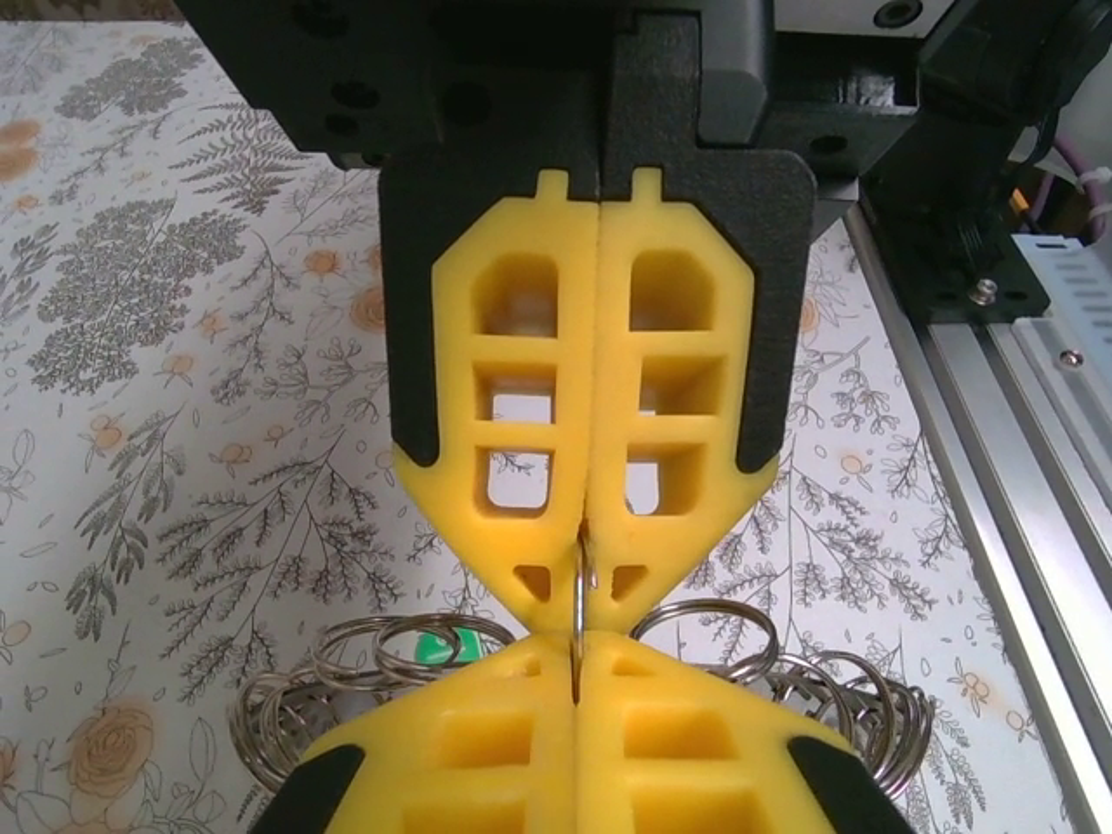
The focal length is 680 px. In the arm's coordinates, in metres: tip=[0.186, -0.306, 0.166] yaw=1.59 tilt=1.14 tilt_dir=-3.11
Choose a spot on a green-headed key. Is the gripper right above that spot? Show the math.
Green-headed key: pixel (431, 648)
Where the gripper would land: (574, 665)
Gap right in the picture ≈ -0.055 m
Gap up in the picture ≈ 0.056 m
Picture right, in the arm's axes = (cos(yaw), sin(yaw)) = (cos(1.59), sin(1.59)) = (-0.019, 1.000)
Picture up, in the arm's axes = (-sin(yaw), cos(yaw)) = (-1.000, -0.019)
Move = gap right · picture right + gap up · picture up = -0.055 · (-0.019, 1.000) + 0.056 · (-1.000, -0.019) = (-0.055, -0.056) m
Target = tip + move = (0.186, -0.306) + (-0.055, -0.056) = (0.131, -0.362) m
Length of the move = √((-0.055)² + (-0.056)²) = 0.078 m
Lined up (within 0.02 m)? 0.078 ≥ 0.02, so no
